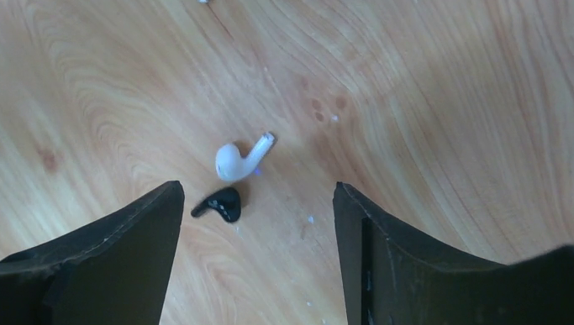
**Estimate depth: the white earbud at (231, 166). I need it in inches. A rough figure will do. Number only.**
7

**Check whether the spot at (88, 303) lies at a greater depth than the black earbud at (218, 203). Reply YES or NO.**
NO

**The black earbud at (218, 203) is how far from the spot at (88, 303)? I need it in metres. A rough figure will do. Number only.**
0.10

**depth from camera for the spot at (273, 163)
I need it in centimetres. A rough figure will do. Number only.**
18

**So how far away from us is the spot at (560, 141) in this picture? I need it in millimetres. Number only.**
145

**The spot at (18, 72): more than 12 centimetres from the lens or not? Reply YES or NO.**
YES

